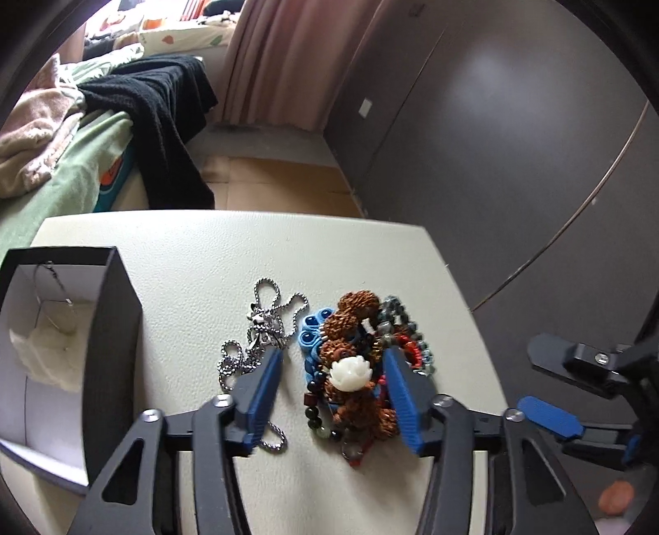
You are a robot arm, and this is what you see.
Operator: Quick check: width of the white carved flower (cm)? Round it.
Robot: Around 2 cm across.
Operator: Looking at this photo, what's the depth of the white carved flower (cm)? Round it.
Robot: I'd say 11 cm.
